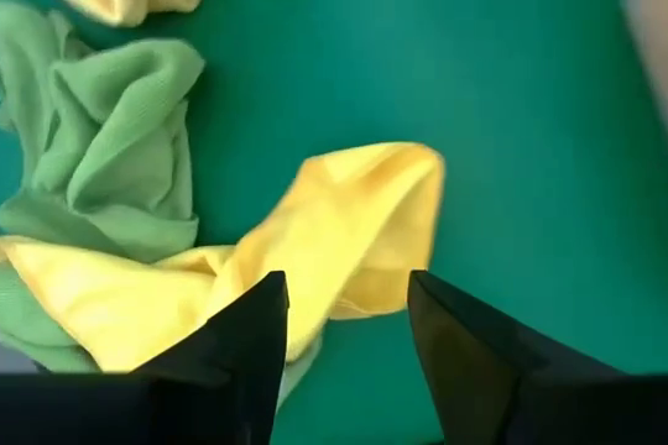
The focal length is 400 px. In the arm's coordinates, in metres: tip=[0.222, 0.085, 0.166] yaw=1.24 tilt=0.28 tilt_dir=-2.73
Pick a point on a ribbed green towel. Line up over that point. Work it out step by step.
Ribbed green towel: pixel (105, 136)
Where the gripper would land: (372, 227)
Error right in the picture: about -0.143 m
Error up in the picture: about 0.048 m
Picture right, in the arm's axes = (cos(yaw), sin(yaw)) = (cos(1.24), sin(1.24)) = (0.325, 0.946)
Picture up, in the arm's axes = (-sin(yaw), cos(yaw)) = (-0.946, 0.325)
Move = error right * picture right + error up * picture up = -0.143 * (0.325, 0.946) + 0.048 * (-0.946, 0.325) = (-0.092, -0.120) m
New position = tip + move = (0.222, 0.085) + (-0.092, -0.120) = (0.130, -0.035) m
Length of the move = sqrt((-0.092)^2 + (-0.120)^2) = 0.151 m
Lined up to begin with (within 0.02 m)? 0.151 >= 0.02, so no
